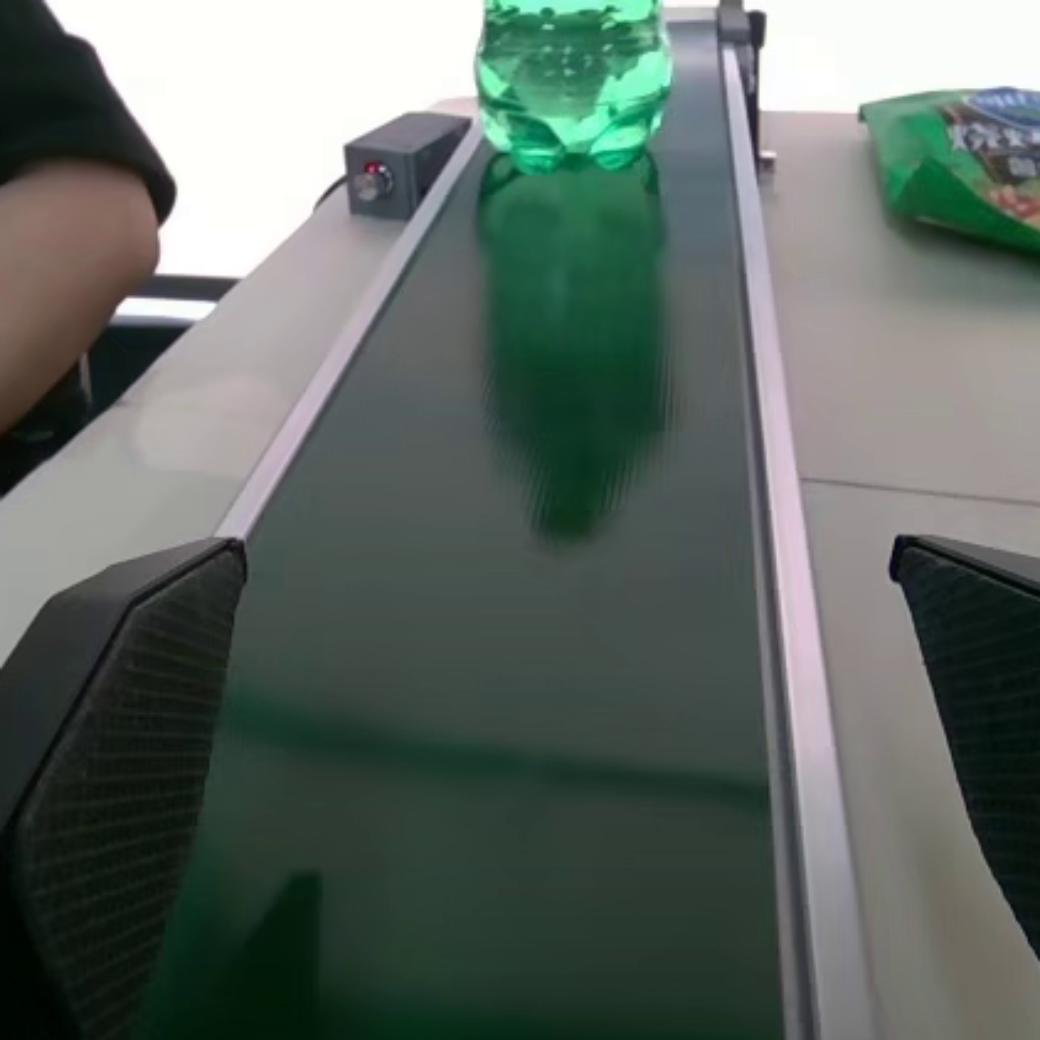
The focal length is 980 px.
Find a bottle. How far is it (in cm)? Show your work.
Position in the image: (570, 28)
Endpoints: (484, 25), (664, 25)
Apparent span = 664 − 484 = 180 px
Real span ≈ 5.6 cm
Depth = focal length × real span / apparent span = 980 × 5.6 / 180 = 30.5 cm
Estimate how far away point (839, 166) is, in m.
0.48
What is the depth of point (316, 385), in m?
0.20
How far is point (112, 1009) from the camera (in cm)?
6.7
